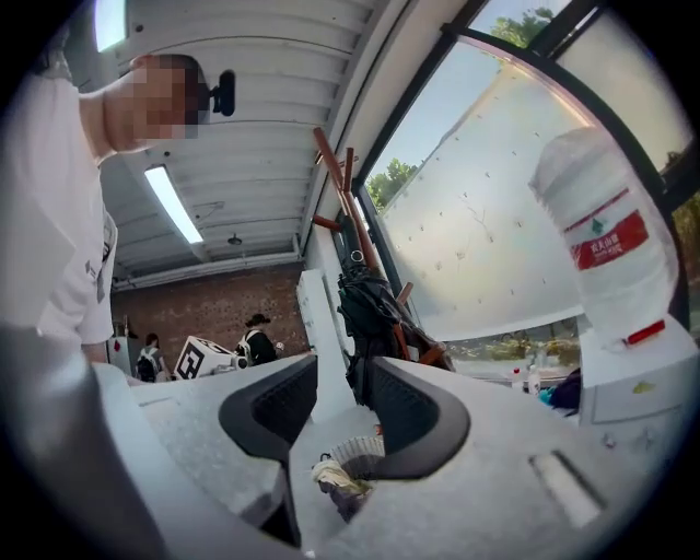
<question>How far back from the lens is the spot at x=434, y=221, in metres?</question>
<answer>The camera is 1.053 metres from the spot at x=434, y=221.</answer>
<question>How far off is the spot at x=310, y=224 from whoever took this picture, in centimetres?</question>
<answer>The camera is 253.0 centimetres from the spot at x=310, y=224.</answer>
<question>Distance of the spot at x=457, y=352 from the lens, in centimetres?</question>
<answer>Approximately 103.8 centimetres.</answer>
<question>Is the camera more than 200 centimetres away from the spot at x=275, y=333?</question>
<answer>yes</answer>
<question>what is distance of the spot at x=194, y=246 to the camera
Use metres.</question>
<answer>Estimated at 2.046 metres.</answer>
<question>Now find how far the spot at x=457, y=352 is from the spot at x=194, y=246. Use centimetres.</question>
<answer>Roughly 354.9 centimetres in a straight line.</answer>
